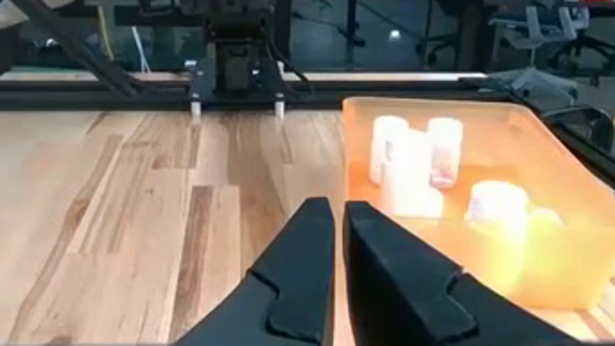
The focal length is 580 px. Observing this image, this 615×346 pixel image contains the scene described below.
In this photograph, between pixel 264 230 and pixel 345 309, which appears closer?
pixel 345 309

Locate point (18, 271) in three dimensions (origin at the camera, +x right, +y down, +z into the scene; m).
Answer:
(-0.208, 0.070, 0.416)

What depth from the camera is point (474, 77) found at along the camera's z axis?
907 millimetres

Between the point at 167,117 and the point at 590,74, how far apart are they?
3.362m

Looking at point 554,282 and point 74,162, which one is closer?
point 554,282

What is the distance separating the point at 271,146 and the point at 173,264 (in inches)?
9.78

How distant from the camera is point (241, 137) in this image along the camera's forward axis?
673mm

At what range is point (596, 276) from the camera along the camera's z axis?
38.8 centimetres

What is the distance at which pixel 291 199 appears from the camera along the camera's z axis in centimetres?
53.7

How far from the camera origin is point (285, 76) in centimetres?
82.3

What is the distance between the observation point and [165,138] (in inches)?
25.91

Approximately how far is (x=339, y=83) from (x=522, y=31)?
2.314 m

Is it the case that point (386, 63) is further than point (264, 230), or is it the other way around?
point (386, 63)

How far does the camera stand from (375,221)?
96 millimetres

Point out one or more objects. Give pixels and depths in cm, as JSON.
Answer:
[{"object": "table", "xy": [29, 228], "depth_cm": 47.1}]

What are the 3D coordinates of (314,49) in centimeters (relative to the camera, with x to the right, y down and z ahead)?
(3.9, -72.1, 333.2)

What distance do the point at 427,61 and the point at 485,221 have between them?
304.9cm

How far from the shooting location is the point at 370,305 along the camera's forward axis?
3.37 inches
